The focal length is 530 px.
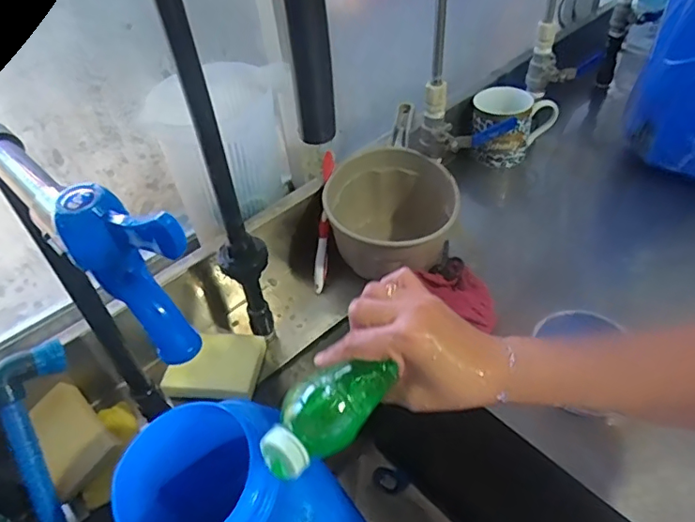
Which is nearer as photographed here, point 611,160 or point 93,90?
point 93,90

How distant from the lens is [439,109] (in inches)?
26.10

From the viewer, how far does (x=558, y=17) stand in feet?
3.386

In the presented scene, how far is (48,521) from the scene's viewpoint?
0.496 meters

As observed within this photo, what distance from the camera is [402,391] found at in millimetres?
381

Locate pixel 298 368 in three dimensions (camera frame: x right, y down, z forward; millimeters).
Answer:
(-58, 129, 640)

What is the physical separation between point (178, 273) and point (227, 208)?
0.146 metres

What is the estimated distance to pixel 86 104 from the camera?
1.949 ft

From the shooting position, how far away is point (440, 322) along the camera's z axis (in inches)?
14.90

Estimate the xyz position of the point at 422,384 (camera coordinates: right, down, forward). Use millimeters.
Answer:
(52, 86, 371)

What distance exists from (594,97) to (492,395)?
2.771 ft

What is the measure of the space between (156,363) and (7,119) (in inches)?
11.47

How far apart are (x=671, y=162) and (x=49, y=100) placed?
833mm

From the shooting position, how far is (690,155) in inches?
30.54

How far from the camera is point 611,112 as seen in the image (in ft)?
3.429

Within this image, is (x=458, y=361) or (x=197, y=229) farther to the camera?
(x=197, y=229)

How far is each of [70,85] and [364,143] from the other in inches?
16.39

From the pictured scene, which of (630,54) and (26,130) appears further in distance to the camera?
(630,54)

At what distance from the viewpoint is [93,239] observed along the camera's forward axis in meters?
0.224

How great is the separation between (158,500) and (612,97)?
3.397 feet

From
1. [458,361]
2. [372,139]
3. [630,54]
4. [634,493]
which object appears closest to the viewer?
[458,361]

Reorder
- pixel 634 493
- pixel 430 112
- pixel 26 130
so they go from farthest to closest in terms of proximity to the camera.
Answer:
pixel 430 112, pixel 26 130, pixel 634 493

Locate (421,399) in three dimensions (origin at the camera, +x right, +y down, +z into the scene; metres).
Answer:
(0.052, 0.098, 0.377)
